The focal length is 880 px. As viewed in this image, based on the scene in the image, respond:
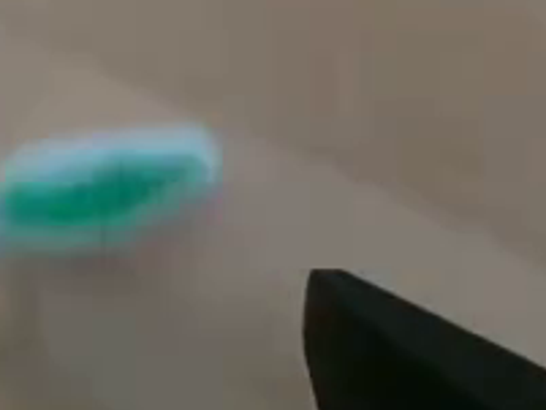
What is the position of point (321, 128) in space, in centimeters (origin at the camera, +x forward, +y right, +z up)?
(13.9, 0.7, 1.2)

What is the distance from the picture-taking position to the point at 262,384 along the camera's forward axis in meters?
0.129

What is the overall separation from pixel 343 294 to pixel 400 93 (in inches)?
1.93

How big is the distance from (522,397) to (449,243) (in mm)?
61

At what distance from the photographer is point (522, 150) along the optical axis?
14.4cm

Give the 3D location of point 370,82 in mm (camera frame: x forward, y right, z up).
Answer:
(142, 14, 19)

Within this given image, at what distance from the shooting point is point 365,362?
3.76 inches

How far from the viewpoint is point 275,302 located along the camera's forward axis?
0.132m

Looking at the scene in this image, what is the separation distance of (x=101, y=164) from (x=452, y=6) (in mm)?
63

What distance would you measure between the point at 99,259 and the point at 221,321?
0.020m

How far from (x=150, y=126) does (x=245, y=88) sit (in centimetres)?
1.6

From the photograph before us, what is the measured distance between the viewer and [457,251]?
0.455ft

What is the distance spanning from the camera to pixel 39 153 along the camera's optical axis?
13.0 cm

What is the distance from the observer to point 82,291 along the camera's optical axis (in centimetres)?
12.7

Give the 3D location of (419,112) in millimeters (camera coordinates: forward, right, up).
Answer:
(142, 21, 14)

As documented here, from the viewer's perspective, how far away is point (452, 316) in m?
0.136

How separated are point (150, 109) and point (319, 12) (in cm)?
3.1

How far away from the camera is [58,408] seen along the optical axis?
0.123 meters
